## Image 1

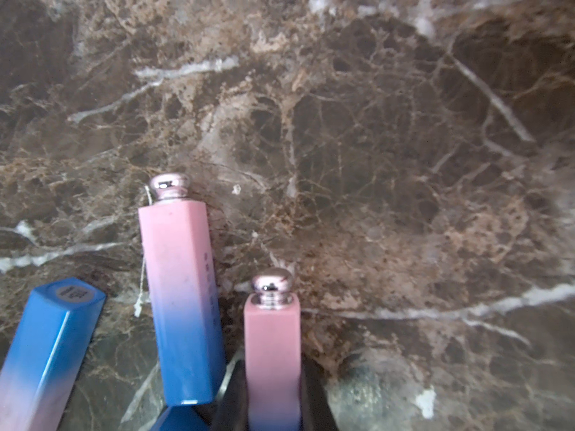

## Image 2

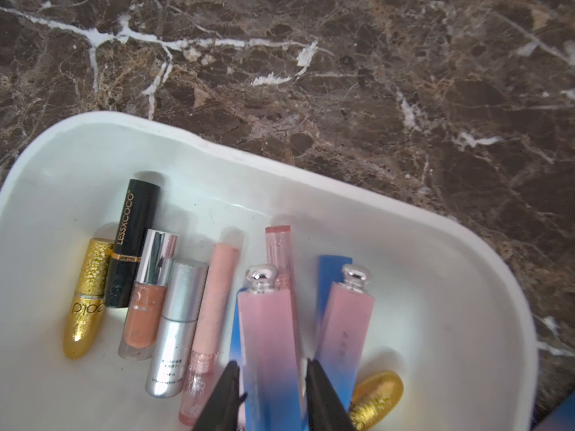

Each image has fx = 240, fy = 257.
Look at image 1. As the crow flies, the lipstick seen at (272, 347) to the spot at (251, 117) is 8.5 cm.
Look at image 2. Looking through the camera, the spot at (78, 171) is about 13.0 cm away.
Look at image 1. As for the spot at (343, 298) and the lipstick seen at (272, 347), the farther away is the spot at (343, 298).
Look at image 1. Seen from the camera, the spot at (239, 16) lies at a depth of 10.4 cm.
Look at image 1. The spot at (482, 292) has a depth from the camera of 10.3 cm.
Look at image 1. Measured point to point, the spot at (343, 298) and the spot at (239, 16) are 12.2 cm apart.
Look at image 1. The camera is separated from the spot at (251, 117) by 10.4 cm.
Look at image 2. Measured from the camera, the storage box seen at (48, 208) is 12.5 cm away.
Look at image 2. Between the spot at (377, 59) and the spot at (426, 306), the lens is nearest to the spot at (426, 306).
